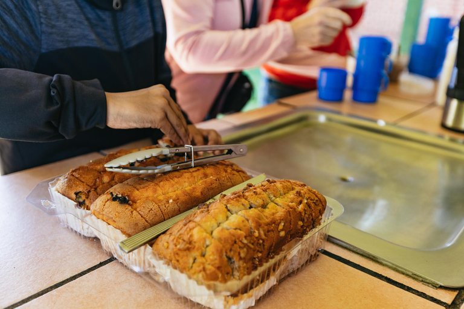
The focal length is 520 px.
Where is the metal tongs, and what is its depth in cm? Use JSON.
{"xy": [177, 165], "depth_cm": 74.5}
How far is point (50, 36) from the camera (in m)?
0.864
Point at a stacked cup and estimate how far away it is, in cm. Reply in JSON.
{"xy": [371, 69], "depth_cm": 121.6}
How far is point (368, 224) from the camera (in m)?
0.806
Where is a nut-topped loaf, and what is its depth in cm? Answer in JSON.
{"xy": [241, 229], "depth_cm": 64.8}
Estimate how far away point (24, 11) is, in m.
0.832
